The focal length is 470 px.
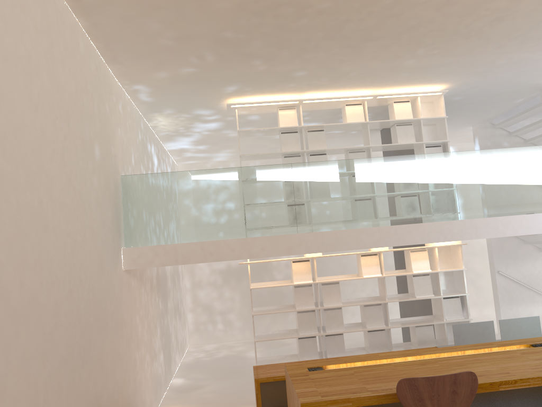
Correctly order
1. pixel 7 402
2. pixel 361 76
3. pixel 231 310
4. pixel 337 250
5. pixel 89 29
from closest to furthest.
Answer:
pixel 7 402
pixel 89 29
pixel 337 250
pixel 361 76
pixel 231 310

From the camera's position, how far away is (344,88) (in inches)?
239

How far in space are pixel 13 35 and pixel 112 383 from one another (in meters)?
2.90

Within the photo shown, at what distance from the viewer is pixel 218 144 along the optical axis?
8.67 metres

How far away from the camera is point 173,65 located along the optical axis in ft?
16.1

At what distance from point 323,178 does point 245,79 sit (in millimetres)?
1501

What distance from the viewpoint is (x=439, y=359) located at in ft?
9.10

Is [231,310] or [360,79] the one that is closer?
[360,79]

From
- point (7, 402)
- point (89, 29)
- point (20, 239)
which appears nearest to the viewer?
point (7, 402)

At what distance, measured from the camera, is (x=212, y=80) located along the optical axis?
5.40m

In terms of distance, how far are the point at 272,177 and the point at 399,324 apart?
275 cm

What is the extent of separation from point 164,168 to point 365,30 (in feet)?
15.7

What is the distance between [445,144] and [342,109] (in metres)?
1.49

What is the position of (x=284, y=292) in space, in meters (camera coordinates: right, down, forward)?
(0.29, 1.92, 10.16)

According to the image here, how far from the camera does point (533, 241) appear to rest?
27.2 ft

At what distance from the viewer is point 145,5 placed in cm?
380

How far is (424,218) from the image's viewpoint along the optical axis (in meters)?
5.15

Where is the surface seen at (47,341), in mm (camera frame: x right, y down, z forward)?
(-1336, 821, 2804)

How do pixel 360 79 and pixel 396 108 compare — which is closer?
pixel 360 79

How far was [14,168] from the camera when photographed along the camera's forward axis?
8.38ft

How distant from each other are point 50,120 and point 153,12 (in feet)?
4.60

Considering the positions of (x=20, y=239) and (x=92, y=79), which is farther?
(x=92, y=79)

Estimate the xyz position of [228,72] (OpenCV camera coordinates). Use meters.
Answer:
(-0.47, -1.45, 5.20)
